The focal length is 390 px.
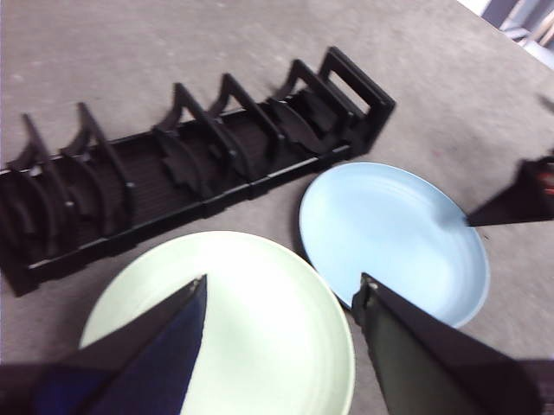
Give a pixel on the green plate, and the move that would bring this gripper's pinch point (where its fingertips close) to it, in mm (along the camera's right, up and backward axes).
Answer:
(260,319), offset (-19, -69, -203)

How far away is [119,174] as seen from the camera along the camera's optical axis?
0.999 ft

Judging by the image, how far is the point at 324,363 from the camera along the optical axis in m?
0.316

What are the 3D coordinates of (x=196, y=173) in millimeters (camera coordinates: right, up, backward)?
(-87, 35, -391)

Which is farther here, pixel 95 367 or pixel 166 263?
pixel 166 263

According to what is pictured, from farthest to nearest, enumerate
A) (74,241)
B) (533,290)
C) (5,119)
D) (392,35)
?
1. (392,35)
2. (533,290)
3. (5,119)
4. (74,241)

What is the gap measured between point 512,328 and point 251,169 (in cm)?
30.7

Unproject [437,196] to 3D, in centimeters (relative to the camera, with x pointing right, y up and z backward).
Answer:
(18.0, 1.3, -46.0)

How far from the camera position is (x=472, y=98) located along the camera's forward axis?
64.0 centimetres

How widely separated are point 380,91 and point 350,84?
0.133 feet

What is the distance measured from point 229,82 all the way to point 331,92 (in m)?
0.115

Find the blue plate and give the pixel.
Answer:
(394, 238)

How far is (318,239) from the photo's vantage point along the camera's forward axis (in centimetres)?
40.1

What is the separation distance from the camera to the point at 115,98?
1.484 feet

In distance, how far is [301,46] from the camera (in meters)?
0.613

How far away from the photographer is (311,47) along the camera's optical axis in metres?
0.617

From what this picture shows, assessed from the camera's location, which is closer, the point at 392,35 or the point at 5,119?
the point at 5,119

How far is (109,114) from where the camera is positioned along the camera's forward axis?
0.437 m

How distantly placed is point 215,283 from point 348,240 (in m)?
0.146
